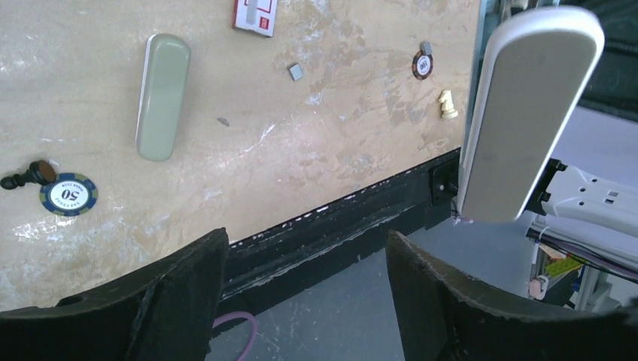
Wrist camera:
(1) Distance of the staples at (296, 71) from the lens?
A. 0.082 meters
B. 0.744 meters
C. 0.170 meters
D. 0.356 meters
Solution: D
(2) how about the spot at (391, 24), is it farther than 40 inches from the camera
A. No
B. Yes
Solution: A
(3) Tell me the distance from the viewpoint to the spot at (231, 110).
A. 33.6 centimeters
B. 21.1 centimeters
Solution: A
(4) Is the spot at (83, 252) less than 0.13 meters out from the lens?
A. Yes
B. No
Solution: B
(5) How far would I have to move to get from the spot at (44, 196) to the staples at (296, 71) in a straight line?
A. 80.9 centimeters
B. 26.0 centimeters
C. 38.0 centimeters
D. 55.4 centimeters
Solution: B
